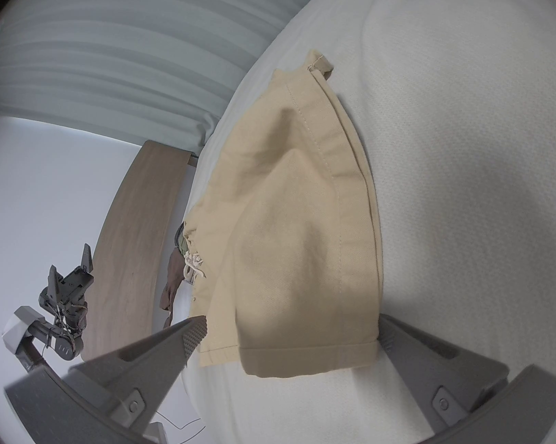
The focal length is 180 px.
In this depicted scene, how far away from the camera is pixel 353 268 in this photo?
0.287 ft

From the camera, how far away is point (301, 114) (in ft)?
0.359

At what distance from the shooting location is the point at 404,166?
0.247 ft

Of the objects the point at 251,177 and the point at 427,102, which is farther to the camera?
the point at 251,177

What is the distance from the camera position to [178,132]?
1.126 meters

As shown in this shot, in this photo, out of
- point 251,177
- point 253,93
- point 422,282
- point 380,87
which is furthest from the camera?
point 253,93

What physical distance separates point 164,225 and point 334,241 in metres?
1.166

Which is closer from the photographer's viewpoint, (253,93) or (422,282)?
(422,282)

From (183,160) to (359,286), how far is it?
59.41 inches

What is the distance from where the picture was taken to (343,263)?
0.093 m

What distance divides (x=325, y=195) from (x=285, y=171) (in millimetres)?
41

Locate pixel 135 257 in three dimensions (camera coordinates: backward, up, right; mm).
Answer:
(-828, -187, -805)

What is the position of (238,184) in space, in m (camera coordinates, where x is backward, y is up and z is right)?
(-0.179, 0.038, -0.041)

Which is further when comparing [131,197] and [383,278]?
[131,197]

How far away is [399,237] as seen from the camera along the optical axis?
7.2cm

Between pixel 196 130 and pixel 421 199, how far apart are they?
4.712 feet

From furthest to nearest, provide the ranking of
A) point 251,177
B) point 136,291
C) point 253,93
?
point 136,291
point 253,93
point 251,177

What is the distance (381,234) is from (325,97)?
3.68 inches

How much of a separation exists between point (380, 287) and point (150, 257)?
1128mm

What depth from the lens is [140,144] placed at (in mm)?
1140

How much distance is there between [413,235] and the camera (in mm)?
66

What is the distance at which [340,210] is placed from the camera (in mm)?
103

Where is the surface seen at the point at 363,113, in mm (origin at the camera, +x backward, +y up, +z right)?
(-104, 76, 58)
